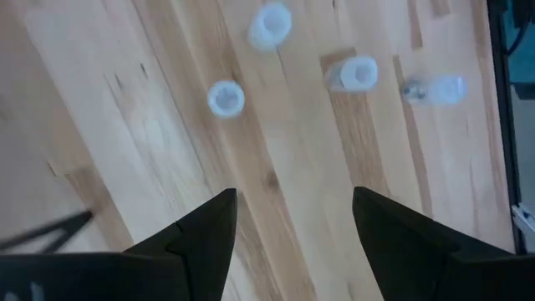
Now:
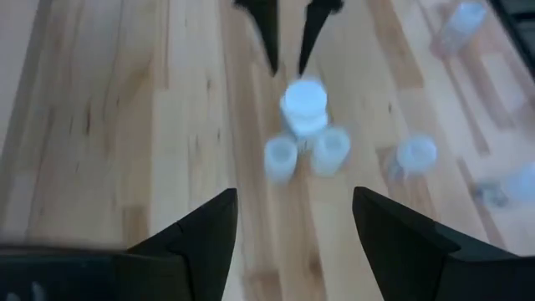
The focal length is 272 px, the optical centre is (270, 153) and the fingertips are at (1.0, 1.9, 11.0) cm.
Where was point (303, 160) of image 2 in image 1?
[248, 89]
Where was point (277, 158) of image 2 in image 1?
[225, 105]
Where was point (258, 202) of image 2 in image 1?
[211, 138]
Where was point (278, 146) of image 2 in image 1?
[223, 93]
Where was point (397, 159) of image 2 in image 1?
[341, 77]
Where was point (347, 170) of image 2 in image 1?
[292, 86]
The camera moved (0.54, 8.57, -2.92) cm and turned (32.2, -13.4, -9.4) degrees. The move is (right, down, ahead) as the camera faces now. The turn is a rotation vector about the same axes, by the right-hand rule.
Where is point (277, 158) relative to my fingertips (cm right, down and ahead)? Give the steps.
Same point in image 1: (225, 105)
Lens distortion: small
Without the rotation = (225, 105) rotated by (-32.2, 13.4, 9.4) degrees = (285, 262)
Parallax in y = 262 − 158 = 104 px
Pixels from centre = 262 − 153 = 109 px
Depth = (focal length × move down − pixels from centre × move ahead) / parallax = (272 × 8.57 − 109 × (-2.92)) / 104 = (2331.04 − (-318.28)) / 104 = 2649.32 / 104 = 25.5 cm
Right of the camera = (x − centre x) × depth / focal length = (277 − 270) × 25.5 / 272 = 0.7 cm
Down from the camera = (y − centre y) × depth / focal length = (158 − 153) × 25.5 / 272 = 0.5 cm
Offset = (right, down, depth) − fingertips = (0.7, 0.5, 25.5) − (1.0, 1.9, 11.0) = (-0.3, -1.4, 14.5) cm
If I closed now, would that point be between the fingertips? no
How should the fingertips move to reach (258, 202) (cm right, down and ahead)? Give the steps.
Same point in image 1: (211, 138)
Lens distortion: small
Without the rotation = (211, 138) rotated by (-32.2, 13.4, 9.4) degrees = (263, 297)
Parallax in y = 297 − 202 = 95 px
Pixels from centre = 297 − 153 = 144 px
Depth = (focal length × move down − pixels from centre × move ahead) / parallax = (272 × 8.57 − 144 × (-2.92)) / 95 = (2331.04 − (-420.48)) / 95 = 2751.52 / 95 = 29.0 cm
Right of the camera = (x − centre x) × depth / focal length = (258 − 270) × 29.0 / 272 = -1.3 cm
Down from the camera = (y − centre y) × depth / focal length = (202 − 153) × 29.0 / 272 = 5.2 cm
Offset = (right, down, depth) − fingertips = (-1.3, 5.2, 29.0) − (1.0, 1.9, 11.0) = (-2.3, 3.3, 18.0) cm
If I closed now, would that point be between the fingertips? no
